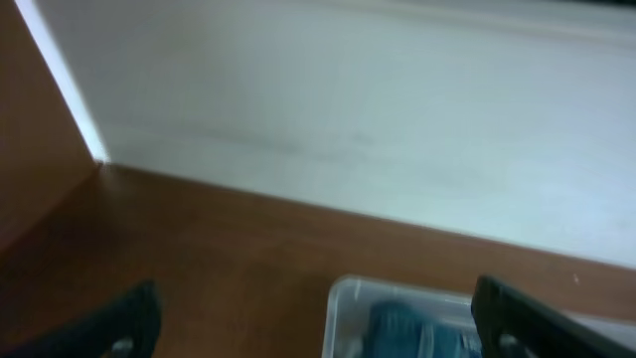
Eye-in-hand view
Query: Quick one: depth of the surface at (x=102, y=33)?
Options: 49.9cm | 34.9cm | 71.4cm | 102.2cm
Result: 49.9cm
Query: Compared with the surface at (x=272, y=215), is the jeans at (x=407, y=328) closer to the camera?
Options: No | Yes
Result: Yes
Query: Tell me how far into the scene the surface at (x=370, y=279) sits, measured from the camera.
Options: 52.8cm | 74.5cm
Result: 52.8cm
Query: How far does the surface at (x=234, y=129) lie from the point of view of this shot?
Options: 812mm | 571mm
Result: 571mm
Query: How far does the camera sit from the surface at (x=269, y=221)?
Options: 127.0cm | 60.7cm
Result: 60.7cm
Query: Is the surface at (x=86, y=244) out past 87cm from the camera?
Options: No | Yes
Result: No
